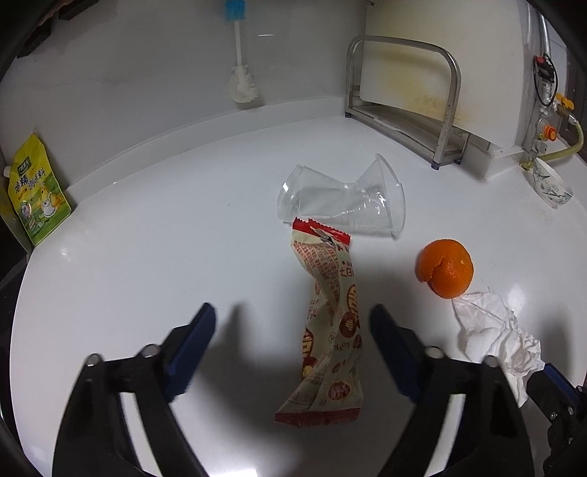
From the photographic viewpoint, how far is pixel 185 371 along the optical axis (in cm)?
6.8

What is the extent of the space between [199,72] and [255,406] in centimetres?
38.4

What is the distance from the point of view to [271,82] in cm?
29.0

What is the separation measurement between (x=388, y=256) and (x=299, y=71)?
330 mm

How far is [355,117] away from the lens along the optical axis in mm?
361

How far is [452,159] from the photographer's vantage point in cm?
24.8

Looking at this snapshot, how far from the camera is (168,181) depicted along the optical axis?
0.828ft

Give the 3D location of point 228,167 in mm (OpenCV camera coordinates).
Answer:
(-81, -98, 259)

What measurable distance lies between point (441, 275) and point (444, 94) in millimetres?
231

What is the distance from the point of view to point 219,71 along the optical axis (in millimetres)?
245

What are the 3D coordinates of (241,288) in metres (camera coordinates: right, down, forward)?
(-0.036, 0.029, 0.150)

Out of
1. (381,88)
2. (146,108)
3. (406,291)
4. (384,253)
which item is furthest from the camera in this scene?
(381,88)

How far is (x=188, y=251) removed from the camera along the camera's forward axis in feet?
0.568

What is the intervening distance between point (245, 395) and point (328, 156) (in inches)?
10.35

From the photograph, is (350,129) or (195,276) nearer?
(195,276)

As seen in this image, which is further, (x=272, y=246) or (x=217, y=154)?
(x=217, y=154)

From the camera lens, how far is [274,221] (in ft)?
0.627

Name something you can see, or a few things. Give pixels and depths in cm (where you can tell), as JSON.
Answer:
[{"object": "stained white cutting board", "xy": [422, 73], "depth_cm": 19.5}, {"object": "crumpled tissue", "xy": [495, 330]}, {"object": "crushed clear plastic cup", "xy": [341, 198]}, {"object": "snack wrapper", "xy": [330, 323]}, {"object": "yellow-green pouch", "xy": [34, 191]}]
